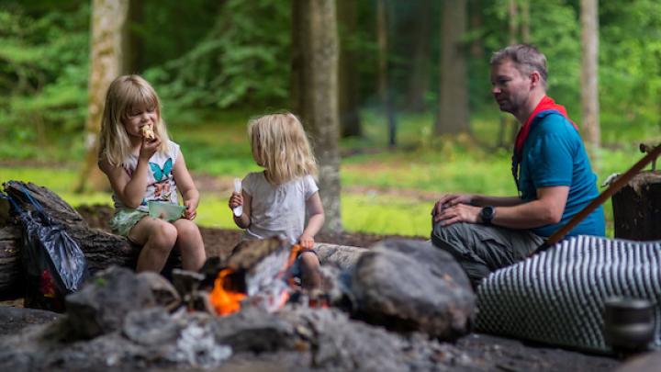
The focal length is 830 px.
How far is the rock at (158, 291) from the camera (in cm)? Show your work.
Opposite edges: (145, 271), (171, 311)
Physical span ≈ 24.2 cm
Span in pixels = sqrt((171 - 145)^2 + (311 - 271)^2) = 48 px
Distance = focal length * physical span / span in pixels = 830 * 24.2 / 48 = 418.5 cm
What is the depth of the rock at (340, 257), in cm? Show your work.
Opposite edges: (314, 244), (366, 250)
Physical span ≈ 35.8 cm
Span in pixels = sqrt((366 - 314)^2 + (250 - 244)^2) = 52 px
Distance = focal length * physical span / span in pixels = 830 * 35.8 / 52 = 571.4 cm
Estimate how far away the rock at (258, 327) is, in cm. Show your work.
Opposite edges: (213, 329), (293, 329)
Physical span ≈ 36.5 cm
Span in pixels = 293 - 213 = 80 px
Distance = focal length * physical span / span in pixels = 830 * 36.5 / 80 = 378.7 cm
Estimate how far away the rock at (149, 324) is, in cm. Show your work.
Opposite edges: (121, 330), (176, 322)
Physical span ≈ 26.4 cm
Span in pixels = sqrt((176 - 121)^2 + (330 - 322)^2) = 56 px
Distance = focal length * physical span / span in pixels = 830 * 26.4 / 56 = 391.3 cm
